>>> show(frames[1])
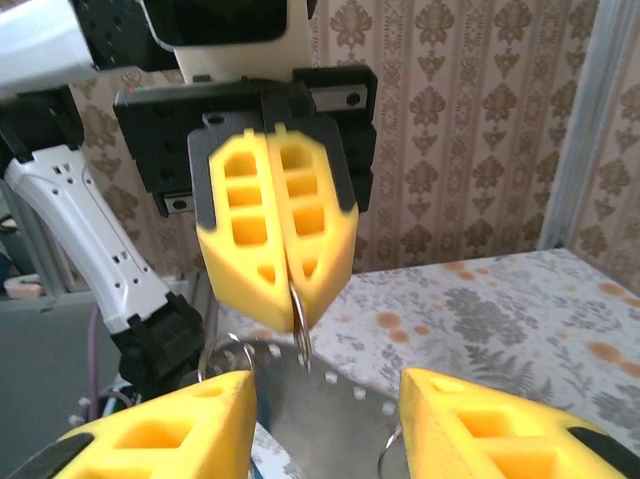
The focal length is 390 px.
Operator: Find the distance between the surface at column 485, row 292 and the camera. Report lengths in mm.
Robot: Roughly 681 millimetres from the viewpoint.
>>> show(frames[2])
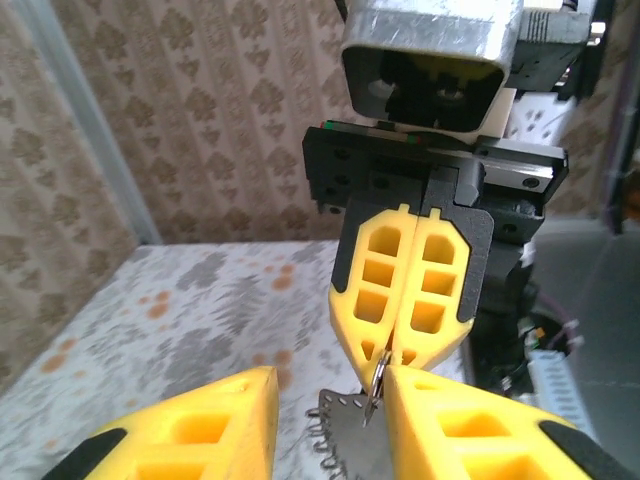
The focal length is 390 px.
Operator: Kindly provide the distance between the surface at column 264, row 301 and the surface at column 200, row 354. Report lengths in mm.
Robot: It's about 142 millimetres.
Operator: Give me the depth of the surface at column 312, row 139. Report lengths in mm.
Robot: Close to 153 millimetres.
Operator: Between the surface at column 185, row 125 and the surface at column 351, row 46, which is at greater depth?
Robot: I think the surface at column 185, row 125.
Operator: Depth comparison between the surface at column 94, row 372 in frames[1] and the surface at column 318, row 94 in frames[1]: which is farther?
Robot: The surface at column 94, row 372 in frames[1] is the farther one.
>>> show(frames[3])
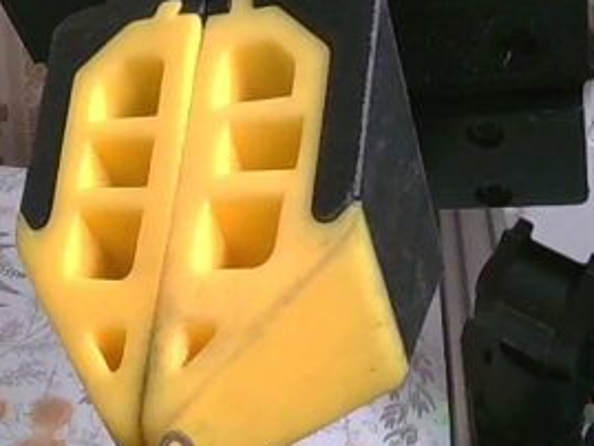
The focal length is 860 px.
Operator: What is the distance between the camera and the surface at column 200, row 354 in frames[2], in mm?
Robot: Somewhere near 625 millimetres.
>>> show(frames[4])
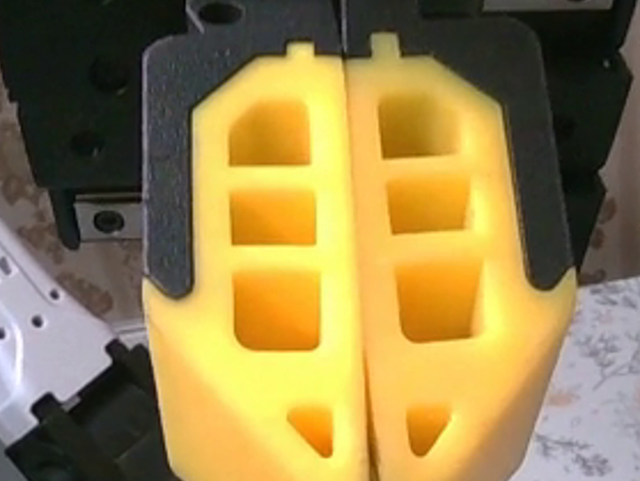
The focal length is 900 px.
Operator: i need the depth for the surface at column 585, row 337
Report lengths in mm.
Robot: Close to 624 millimetres.
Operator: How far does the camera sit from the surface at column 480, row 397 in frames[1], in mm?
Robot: Maybe 74 millimetres.
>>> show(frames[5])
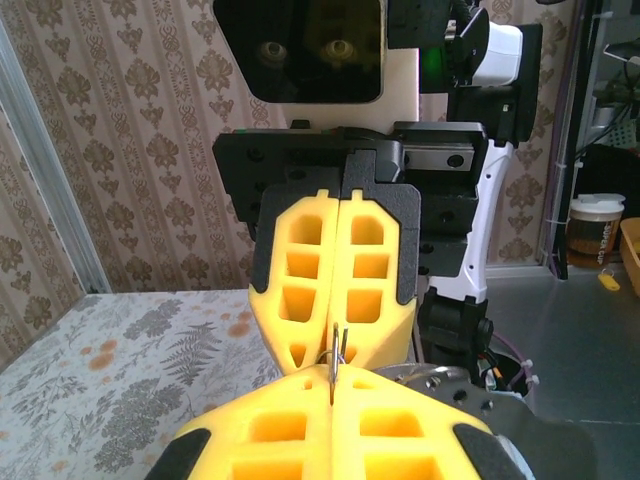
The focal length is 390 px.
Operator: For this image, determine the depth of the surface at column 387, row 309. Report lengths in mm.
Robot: Roughly 113 millimetres from the viewpoint.
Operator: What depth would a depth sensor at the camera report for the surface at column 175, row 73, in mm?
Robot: Maybe 708 millimetres.
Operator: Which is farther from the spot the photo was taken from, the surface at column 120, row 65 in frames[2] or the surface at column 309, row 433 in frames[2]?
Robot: That would be the surface at column 120, row 65 in frames[2].
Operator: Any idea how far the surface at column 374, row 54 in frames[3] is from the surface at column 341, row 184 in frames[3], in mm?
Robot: 19 millimetres or so.
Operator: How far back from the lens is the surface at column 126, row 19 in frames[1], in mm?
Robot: It's about 215 millimetres away.
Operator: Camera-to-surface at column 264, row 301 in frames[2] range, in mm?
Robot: Depth: 705 millimetres.
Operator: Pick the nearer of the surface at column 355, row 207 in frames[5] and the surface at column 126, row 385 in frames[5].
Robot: the surface at column 355, row 207 in frames[5]
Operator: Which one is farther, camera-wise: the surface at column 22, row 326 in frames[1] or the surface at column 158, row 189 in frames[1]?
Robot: The surface at column 22, row 326 in frames[1], by depth.
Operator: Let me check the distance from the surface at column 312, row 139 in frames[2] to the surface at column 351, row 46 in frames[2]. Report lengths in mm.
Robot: Somewhere around 58 millimetres.
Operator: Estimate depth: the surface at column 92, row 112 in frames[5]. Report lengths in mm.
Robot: The surface at column 92, row 112 in frames[5] sits about 757 millimetres away.
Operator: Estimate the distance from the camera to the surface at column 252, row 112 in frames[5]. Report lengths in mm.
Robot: Around 726 millimetres.
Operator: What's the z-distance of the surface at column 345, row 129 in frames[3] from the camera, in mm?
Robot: Maybe 109 millimetres.
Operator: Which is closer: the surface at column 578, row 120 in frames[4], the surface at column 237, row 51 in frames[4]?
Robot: Going with the surface at column 237, row 51 in frames[4].
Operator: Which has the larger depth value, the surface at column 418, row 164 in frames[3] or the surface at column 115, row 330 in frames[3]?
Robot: The surface at column 418, row 164 in frames[3] sits farther back.
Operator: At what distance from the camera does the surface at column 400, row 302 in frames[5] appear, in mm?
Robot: Around 113 millimetres.
